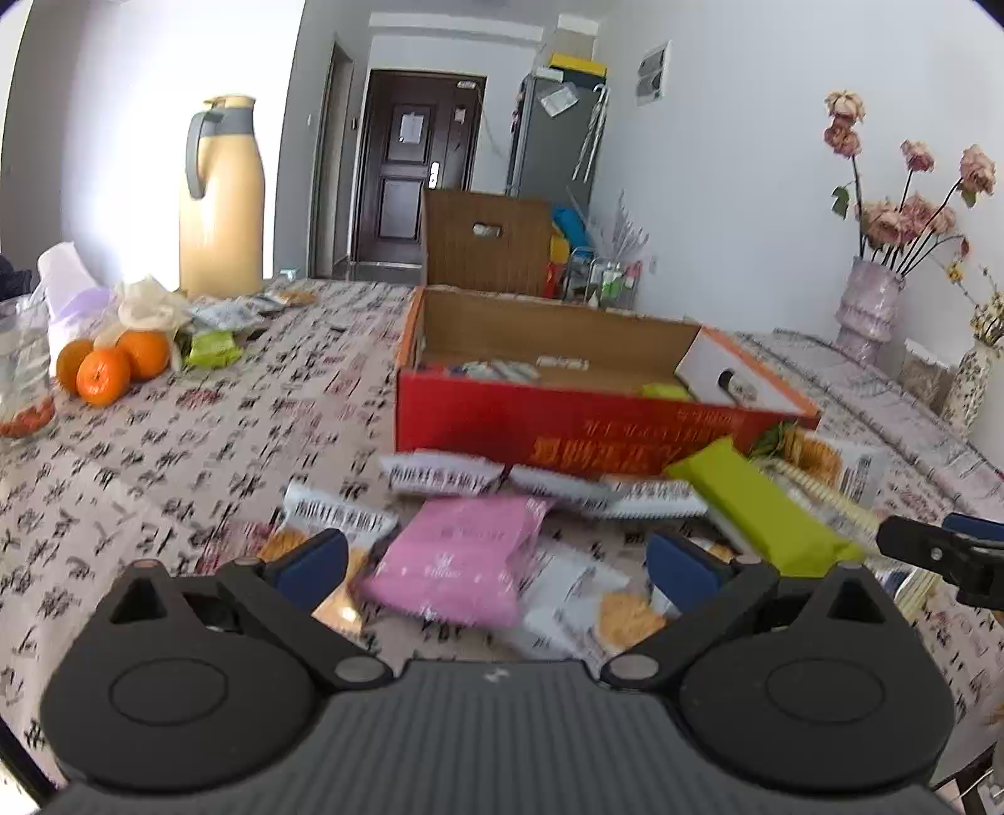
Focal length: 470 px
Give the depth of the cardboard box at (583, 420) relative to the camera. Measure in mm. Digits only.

291

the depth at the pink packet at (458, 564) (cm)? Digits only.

19.8

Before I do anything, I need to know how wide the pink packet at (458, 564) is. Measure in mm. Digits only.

63

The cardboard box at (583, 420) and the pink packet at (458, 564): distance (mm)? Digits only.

133

